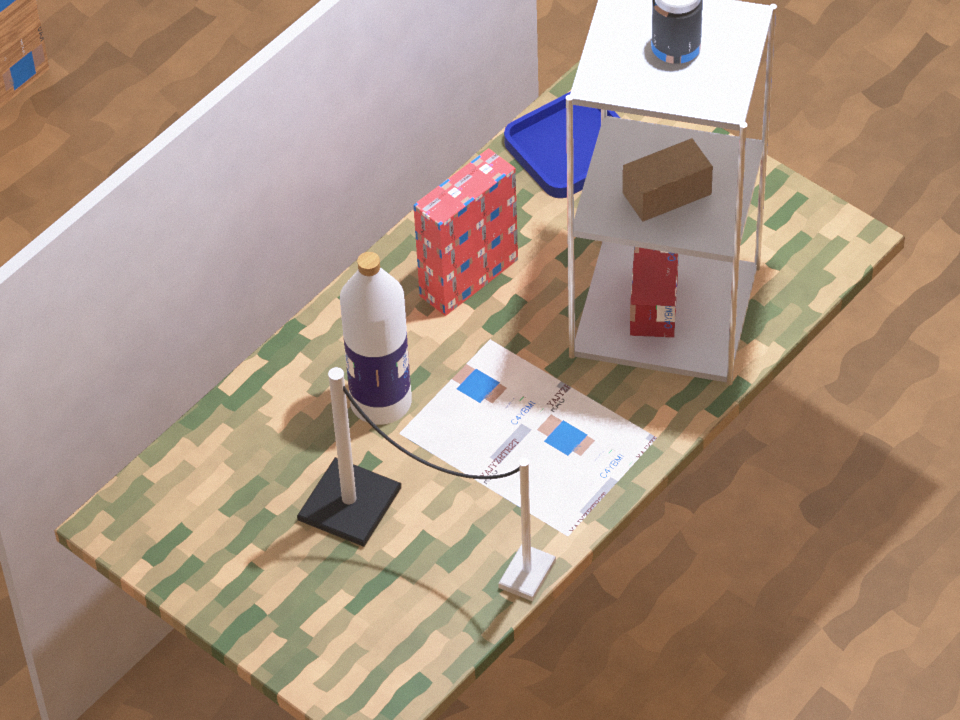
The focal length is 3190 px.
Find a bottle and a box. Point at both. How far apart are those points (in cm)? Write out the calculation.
Bottle: at (376, 342), depth ≈ 437.0 cm
Box: at (466, 231), depth ≈ 453.7 cm
Difference in the image plane ≈ 20.1 cm
Depth difference = 453.7 - 437.0 = 16.7 cm
Total distance = sqrt(difference in the image plane^2 + depth difference^2) = sqrt(20.1^2 + 16.7^2) = 26.1 cm
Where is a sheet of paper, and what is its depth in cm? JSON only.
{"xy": [534, 426], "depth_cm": 450.7}
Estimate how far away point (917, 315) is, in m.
5.469
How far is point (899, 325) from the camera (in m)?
5.456
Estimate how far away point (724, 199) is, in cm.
438.9
